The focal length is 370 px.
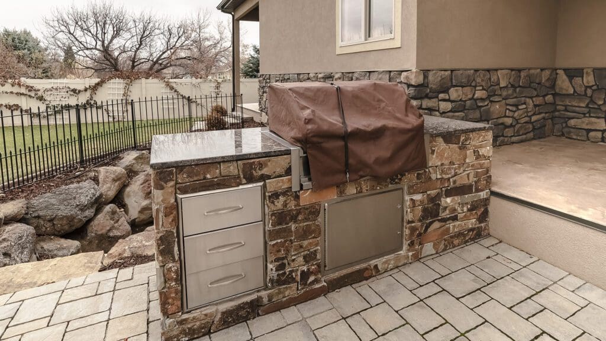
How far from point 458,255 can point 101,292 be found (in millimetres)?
2959

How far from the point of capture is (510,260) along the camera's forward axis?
3193 millimetres

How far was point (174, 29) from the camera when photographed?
22.0 m

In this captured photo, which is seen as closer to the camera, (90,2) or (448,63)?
(448,63)

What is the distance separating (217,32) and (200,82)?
31.4 ft

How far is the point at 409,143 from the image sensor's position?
2834mm

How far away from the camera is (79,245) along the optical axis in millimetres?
5012

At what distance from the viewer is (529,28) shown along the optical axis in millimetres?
5652

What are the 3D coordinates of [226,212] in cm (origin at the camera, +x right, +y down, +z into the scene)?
(-48, 27, 238)

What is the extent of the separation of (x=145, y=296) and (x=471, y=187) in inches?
116

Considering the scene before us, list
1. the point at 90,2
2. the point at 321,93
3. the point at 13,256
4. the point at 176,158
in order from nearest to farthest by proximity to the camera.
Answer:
the point at 176,158
the point at 321,93
the point at 13,256
the point at 90,2

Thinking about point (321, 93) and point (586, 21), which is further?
point (586, 21)

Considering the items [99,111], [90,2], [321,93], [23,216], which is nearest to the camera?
[321,93]

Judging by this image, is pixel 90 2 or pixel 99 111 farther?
pixel 90 2

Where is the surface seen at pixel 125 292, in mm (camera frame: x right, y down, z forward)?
(-1336, 921, 2811)

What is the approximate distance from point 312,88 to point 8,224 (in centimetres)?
446

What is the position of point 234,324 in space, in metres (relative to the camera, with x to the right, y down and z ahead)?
(-0.45, 1.03, 2.48)

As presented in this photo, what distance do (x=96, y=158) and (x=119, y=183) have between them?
1447mm

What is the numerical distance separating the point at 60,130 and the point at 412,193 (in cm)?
1137

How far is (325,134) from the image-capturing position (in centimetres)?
249

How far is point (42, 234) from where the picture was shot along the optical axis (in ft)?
16.6

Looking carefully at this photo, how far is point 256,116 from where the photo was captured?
10.6m

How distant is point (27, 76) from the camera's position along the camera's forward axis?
620 inches
